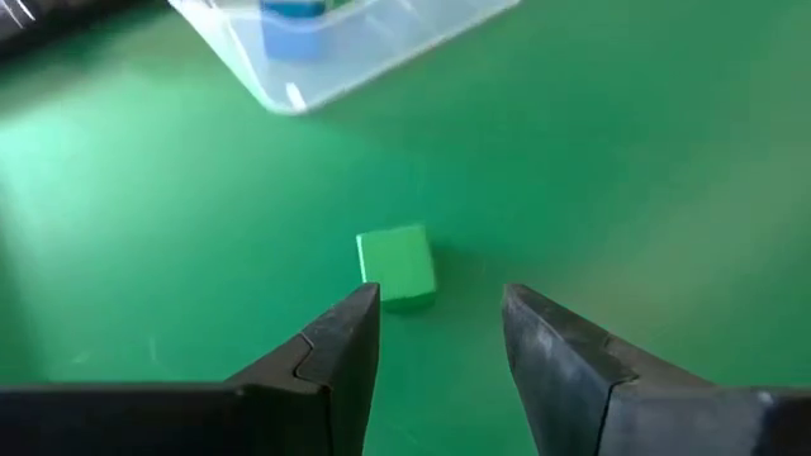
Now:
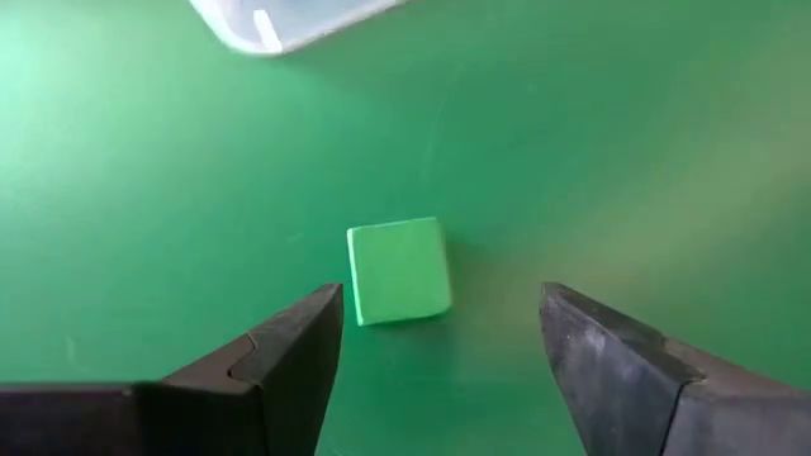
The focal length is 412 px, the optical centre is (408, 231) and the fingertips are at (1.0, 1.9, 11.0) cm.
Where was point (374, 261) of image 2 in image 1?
[375, 256]
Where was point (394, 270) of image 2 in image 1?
[390, 262]
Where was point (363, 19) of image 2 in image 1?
[373, 80]
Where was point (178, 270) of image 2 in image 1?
[227, 278]
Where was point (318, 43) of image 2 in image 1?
[334, 103]
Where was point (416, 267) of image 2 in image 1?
[406, 260]
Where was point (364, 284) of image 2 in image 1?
[370, 276]
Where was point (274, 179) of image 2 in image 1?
[299, 203]
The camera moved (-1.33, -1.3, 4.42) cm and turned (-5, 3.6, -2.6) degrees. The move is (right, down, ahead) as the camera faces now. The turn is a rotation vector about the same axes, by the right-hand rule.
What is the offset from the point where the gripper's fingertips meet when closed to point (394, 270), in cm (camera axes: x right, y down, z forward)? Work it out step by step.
In image 1: (390, 262)
Lens distortion: small
With the camera's turn undone = (390, 262) rotated by (5, -3.6, 2.6) degrees = (363, 225)
Parallax in y = 225 - 270 = -45 px
Pixels from centre = 225 - 231 = -6 px
Depth = (focal length × move down - pixels from centre × move ahead) / parallax = (412 × (-1.3) - (-6) × 4.42) / (-45) = (-535.6 - (-26.52)) / (-45) = -509.08 / (-45) = 11.3 cm
Right of the camera = (x - centre x) × depth / focal length = (394 - 408) × 11.3 / 412 = -0.4 cm
Down from the camera = (y - centre y) × depth / focal length = (270 - 231) × 11.3 / 412 = 1.1 cm
Offset = (right, down, depth) - fingertips = (-0.4, 1.1, 11.3) - (1.0, 1.9, 11.0) = (-1.4, -0.8, 0.3) cm
Would closing now pinch that exact spot? maybe
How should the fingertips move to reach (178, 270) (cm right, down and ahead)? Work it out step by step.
In image 1: (227, 278)
Lens distortion: small
With the camera's turn undone = (227, 278) rotated by (5, -3.6, 2.6) degrees = (195, 234)
Parallax in y = 234 - 270 = -36 px
Pixels from centre = 234 - 231 = 3 px
Depth = (focal length × move down - pixels from centre × move ahead) / parallax = (412 × (-1.3) - 3 × 4.42) / (-36) = (-535.6 - 13.26) / (-36) = -548.86 / (-36) = 15.2 cm
Right of the camera = (x - centre x) × depth / focal length = (178 - 408) × 15.2 / 412 = -8.5 cm
Down from the camera = (y - centre y) × depth / focal length = (270 - 231) × 15.2 / 412 = 1.4 cm
Offset = (right, down, depth) - fingertips = (-8.5, 1.4, 15.2) - (1.0, 1.9, 11.0) = (-9.5, -0.5, 4.2) cm
Would closing now pinch that exact spot? no
